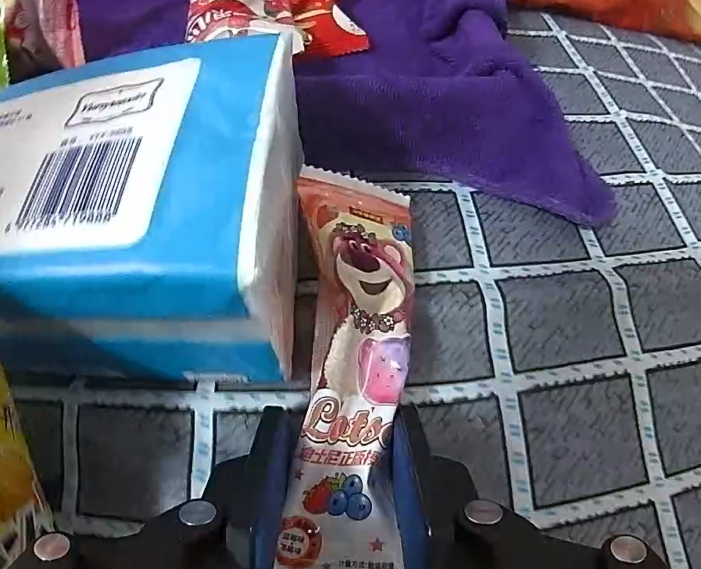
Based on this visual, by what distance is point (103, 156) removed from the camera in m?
0.10

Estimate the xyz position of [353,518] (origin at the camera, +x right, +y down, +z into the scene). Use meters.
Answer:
(0.001, 0.052, 0.098)

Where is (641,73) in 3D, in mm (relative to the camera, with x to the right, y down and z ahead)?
(164, -120, 217)

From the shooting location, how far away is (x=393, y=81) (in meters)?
0.15

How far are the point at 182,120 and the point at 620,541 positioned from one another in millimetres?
125

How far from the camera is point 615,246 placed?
15.0 cm

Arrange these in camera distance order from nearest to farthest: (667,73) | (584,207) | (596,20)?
(584,207), (667,73), (596,20)

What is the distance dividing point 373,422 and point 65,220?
3.28 inches

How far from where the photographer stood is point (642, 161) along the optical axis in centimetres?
17.4

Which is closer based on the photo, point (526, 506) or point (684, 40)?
point (526, 506)

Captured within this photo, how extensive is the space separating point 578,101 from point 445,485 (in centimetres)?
18.8

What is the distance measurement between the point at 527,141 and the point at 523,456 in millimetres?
101

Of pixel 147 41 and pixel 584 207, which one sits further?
pixel 147 41

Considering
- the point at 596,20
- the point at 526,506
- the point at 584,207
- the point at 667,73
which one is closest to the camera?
the point at 526,506

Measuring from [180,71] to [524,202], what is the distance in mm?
120

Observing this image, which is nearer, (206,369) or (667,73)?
(206,369)

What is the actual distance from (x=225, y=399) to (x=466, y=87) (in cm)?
12.3

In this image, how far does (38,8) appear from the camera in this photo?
0.20m

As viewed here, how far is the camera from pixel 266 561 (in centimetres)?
7.0

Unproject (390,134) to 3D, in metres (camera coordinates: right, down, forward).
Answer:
(0.014, -0.052, 0.161)

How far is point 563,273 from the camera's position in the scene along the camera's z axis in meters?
0.15

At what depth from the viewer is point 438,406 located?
0.12 meters

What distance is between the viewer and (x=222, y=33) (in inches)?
7.59
